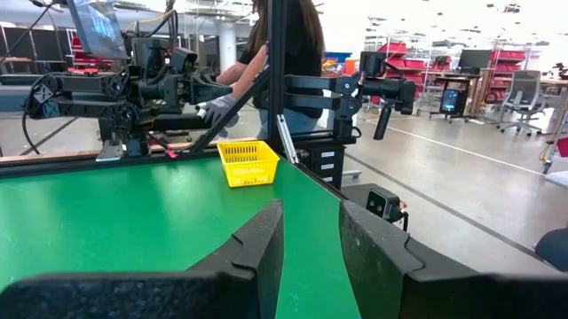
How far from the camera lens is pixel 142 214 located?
47.6 cm

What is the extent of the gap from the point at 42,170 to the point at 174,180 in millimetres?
300

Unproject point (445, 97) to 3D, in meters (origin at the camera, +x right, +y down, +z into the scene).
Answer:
(2.687, -1.093, 4.836)

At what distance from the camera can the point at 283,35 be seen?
773 millimetres

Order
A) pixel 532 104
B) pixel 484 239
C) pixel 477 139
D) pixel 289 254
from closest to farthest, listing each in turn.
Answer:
pixel 289 254, pixel 484 239, pixel 532 104, pixel 477 139

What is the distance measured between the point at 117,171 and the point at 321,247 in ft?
1.707

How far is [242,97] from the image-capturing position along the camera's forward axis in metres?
0.784

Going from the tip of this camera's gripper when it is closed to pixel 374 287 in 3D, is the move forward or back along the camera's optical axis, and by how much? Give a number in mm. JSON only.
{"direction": "back", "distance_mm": 35}

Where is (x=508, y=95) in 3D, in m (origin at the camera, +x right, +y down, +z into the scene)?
(3.249, -0.985, 4.167)

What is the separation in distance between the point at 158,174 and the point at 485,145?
4.796 metres

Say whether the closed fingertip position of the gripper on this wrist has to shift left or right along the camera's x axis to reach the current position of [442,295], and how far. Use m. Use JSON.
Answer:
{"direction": "right", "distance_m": 0.016}

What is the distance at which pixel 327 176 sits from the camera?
0.974 metres

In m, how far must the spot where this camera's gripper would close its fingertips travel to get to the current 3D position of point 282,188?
0.490

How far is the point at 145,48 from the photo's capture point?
593 mm

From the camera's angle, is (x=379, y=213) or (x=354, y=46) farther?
(x=354, y=46)

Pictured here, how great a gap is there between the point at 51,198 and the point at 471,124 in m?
6.110

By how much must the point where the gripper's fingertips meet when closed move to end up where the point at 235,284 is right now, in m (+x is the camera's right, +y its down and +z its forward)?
(-0.017, -0.001, -0.068)

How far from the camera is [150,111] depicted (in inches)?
26.59

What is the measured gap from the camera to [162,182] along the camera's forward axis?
609mm

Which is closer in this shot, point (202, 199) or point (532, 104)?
point (202, 199)

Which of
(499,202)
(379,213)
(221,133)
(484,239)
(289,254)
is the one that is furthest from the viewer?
(499,202)

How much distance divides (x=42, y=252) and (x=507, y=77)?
19.523 ft

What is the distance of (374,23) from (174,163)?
4.451 metres

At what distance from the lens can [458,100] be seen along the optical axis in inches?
186.26

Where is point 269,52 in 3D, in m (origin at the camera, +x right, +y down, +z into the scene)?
(-0.047, -0.300, 0.785)

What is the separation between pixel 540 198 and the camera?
260.7 centimetres

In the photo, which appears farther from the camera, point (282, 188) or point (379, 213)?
point (282, 188)
